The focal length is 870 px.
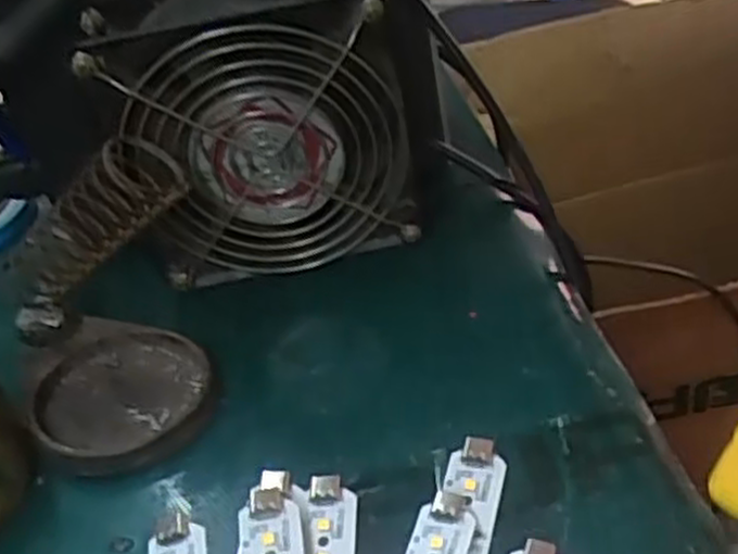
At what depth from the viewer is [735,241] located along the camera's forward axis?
97.7 cm

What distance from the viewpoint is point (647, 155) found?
2.937ft

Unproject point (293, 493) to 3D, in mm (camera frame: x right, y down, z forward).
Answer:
(-22, 65, 258)

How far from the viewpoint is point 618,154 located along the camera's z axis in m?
0.890

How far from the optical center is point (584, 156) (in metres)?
0.886

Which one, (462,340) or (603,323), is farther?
(603,323)

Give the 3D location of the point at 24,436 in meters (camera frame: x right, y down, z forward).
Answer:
(-0.124, 0.059, 0.332)

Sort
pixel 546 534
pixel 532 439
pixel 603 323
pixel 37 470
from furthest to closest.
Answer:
pixel 603 323
pixel 37 470
pixel 532 439
pixel 546 534

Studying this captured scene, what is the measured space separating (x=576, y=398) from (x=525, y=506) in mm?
52

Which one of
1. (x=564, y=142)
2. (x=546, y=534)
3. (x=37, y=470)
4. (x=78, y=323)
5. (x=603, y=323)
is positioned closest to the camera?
(x=546, y=534)

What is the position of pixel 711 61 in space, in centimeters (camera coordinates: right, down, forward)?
(32.9, -20.7, 81.8)

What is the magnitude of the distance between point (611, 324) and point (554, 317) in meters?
0.195

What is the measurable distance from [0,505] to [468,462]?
6.74 inches

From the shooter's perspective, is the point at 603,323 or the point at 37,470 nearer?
the point at 37,470

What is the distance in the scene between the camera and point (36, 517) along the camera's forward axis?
31.8cm

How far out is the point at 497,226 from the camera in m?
0.401

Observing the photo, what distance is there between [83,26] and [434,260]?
16.5 cm

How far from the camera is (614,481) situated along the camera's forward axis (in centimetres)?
28.2

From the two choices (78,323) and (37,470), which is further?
(78,323)

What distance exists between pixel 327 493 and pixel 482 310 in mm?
132

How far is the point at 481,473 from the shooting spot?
0.252 meters

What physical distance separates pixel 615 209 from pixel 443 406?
679 millimetres

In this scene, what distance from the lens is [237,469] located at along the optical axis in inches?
12.61
